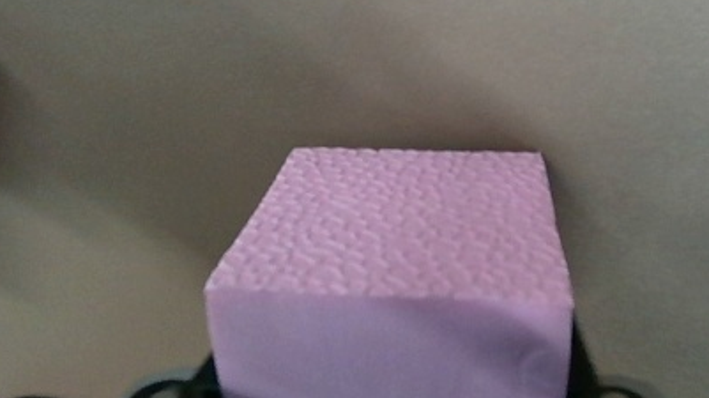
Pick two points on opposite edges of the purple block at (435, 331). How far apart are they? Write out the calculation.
True size ≈ 6.0 cm
Endpoints: (211, 331), (570, 331)
Apparent size = 570 - 211 = 359 px
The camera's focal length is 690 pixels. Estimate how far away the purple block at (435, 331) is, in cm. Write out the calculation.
Distance from the camera = focal length × true size / apparent size = 690 × 6.0 / 359 = 11.5 cm
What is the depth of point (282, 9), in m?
0.161
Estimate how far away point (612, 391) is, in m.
0.117
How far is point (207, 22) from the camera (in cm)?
16.5
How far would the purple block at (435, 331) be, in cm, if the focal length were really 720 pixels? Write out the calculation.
Distance from the camera = focal length × true size / apparent size = 720 × 6.0 / 359 = 12.0 cm
